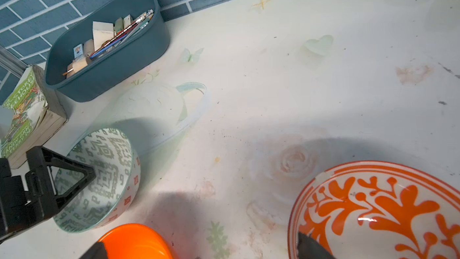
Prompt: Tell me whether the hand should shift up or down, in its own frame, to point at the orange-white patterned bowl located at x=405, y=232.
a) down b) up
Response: a

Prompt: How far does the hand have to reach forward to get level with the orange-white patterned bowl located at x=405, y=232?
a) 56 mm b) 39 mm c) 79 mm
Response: a

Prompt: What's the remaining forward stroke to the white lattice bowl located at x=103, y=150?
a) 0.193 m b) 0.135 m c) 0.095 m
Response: a

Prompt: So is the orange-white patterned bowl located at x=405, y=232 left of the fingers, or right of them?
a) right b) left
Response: a

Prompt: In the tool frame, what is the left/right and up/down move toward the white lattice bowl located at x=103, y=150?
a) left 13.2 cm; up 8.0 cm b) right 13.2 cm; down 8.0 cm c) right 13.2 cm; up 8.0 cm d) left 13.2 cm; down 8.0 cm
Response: d

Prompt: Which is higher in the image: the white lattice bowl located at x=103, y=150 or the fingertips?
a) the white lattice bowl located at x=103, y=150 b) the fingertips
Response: a

